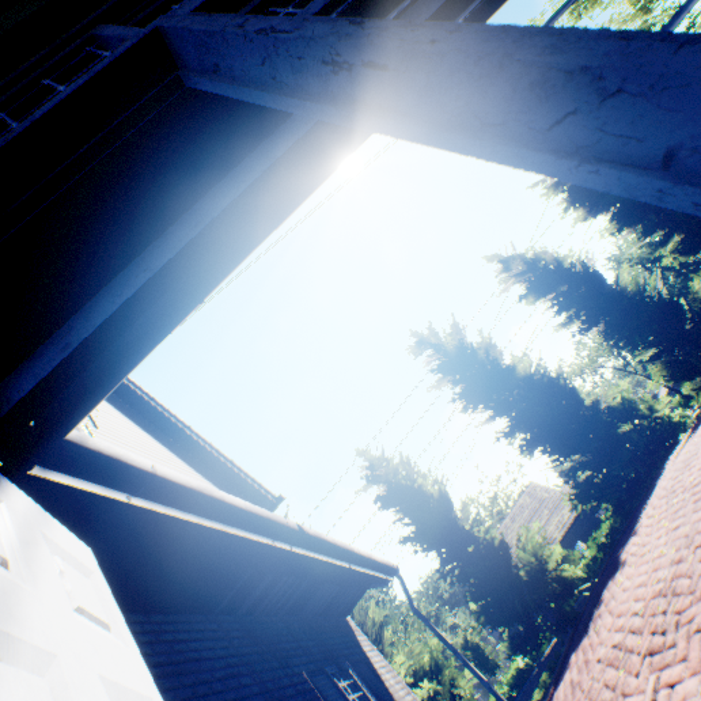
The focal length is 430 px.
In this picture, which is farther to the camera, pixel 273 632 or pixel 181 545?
pixel 273 632

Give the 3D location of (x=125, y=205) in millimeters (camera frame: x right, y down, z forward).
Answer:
(-1306, -843, 2507)

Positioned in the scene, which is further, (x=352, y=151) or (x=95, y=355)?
(x=352, y=151)

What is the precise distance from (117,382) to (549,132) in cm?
280

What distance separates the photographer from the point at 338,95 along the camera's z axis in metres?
0.82

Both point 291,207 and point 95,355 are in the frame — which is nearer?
point 95,355

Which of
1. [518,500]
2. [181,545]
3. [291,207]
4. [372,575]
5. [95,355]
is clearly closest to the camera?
[95,355]

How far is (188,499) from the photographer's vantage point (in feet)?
12.1

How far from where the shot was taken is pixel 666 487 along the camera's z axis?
741 centimetres

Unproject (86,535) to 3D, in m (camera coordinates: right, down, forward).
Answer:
(-2.07, 1.45, 3.48)

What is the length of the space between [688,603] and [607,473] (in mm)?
13582

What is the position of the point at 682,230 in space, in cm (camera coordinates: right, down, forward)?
(1391, -506, 1792)

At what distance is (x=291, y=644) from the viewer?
633cm

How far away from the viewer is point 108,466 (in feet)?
9.78

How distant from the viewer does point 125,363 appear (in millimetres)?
2701

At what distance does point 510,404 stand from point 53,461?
16522 millimetres

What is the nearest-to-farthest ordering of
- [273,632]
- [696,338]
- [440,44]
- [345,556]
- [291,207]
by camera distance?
[440,44]
[291,207]
[273,632]
[345,556]
[696,338]

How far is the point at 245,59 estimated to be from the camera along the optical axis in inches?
37.9

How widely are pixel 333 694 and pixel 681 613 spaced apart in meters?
4.51

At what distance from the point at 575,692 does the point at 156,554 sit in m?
5.03

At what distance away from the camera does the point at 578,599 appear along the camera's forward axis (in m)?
27.4

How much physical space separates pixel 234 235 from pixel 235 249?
87mm

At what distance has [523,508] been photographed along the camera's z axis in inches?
1456
